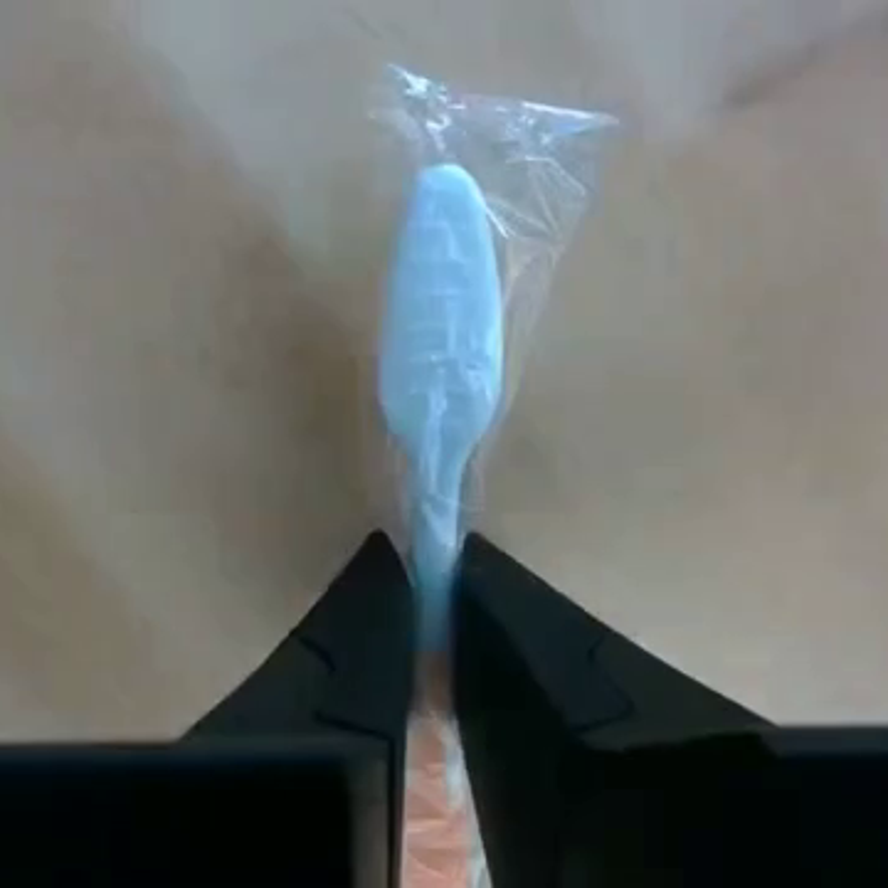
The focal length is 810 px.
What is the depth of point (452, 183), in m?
0.10
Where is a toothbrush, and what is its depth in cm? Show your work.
Pixel: (442, 336)
Edge pixels: (440, 166), (440, 647)
Span in pixels = 647 − 166 = 481 px
True span ≈ 6.0 cm
Distance = focal length × true span ÷ span in pixels = 810 × 6.0 ÷ 481 = 10.1 cm
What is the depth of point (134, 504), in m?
0.11
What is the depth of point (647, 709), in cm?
6.2
